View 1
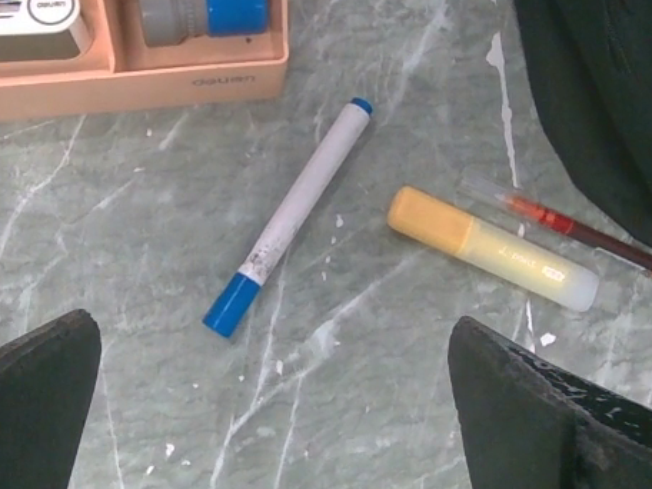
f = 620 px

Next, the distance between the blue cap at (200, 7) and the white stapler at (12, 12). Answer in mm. 88 millimetres
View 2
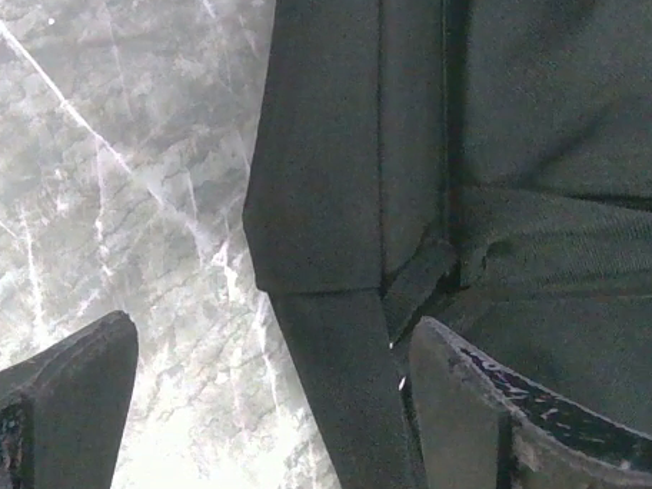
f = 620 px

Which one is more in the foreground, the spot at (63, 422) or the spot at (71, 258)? The spot at (63, 422)
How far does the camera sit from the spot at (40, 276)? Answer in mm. 213 millimetres
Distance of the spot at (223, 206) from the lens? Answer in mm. 234 millimetres
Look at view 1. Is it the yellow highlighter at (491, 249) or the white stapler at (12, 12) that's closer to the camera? The white stapler
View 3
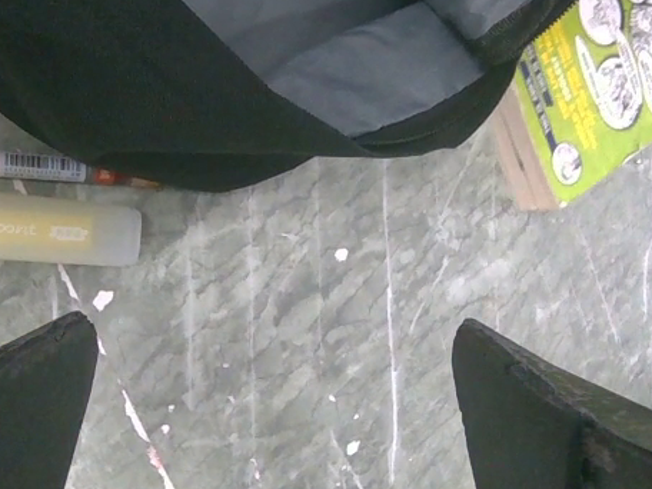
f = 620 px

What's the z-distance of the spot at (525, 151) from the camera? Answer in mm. 342 millimetres
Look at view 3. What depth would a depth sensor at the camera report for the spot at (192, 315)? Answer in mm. 258 millimetres
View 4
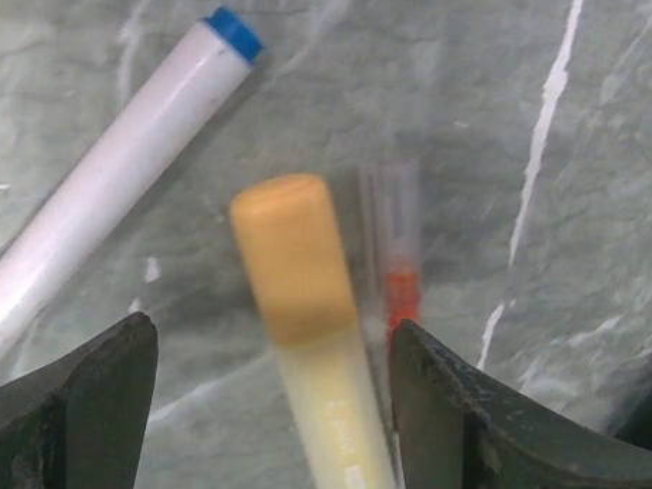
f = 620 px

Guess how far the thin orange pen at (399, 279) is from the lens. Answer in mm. 165 millimetres
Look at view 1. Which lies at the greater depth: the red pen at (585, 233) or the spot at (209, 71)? The red pen at (585, 233)
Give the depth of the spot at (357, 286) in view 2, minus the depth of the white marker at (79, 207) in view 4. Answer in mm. 47 millimetres
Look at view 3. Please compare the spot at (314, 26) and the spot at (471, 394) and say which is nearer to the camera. The spot at (471, 394)
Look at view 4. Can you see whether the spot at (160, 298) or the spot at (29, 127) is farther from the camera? The spot at (160, 298)
